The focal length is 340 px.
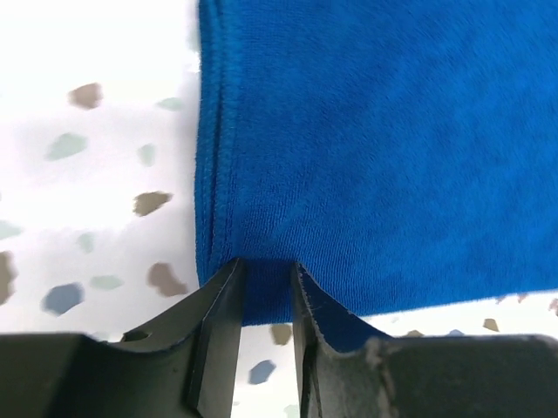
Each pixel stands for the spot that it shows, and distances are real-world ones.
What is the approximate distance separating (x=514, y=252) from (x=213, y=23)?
19.2 centimetres

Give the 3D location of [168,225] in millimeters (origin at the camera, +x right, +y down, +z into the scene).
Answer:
(-49, 6, 142)

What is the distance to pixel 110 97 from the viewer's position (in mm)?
124

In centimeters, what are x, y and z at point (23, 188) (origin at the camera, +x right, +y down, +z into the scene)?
(-9.6, -0.9, 12.4)

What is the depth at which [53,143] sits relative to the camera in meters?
0.123

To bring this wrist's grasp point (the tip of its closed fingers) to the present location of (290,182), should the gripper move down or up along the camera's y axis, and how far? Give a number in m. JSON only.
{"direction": "up", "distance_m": 0.037}

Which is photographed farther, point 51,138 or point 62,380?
point 51,138

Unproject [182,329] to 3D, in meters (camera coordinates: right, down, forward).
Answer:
(-0.023, 0.027, 0.077)

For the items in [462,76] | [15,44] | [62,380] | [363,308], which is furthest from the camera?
[363,308]

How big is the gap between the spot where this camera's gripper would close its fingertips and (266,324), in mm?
33

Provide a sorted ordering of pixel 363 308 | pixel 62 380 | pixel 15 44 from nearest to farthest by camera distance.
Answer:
pixel 62 380 < pixel 15 44 < pixel 363 308

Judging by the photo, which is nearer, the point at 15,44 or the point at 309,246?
the point at 15,44

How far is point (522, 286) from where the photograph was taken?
0.651 ft

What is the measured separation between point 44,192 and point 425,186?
6.36 inches

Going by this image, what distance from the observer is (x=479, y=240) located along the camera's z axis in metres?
0.180

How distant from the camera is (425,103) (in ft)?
0.493

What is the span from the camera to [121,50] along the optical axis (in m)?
0.121

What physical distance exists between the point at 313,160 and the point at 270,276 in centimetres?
5.5

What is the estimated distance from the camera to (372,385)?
1.39 inches

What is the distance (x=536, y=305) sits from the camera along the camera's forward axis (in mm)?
224

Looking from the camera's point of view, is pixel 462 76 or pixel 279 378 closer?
pixel 462 76

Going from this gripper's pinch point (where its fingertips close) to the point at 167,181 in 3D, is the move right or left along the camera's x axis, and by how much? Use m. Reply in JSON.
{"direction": "left", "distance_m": 0.039}

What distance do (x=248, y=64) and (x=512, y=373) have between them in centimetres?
12.6

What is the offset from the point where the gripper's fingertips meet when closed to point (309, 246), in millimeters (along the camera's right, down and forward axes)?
(20, -8, 7)

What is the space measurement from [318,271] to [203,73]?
0.098m

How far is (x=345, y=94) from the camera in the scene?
0.460 feet
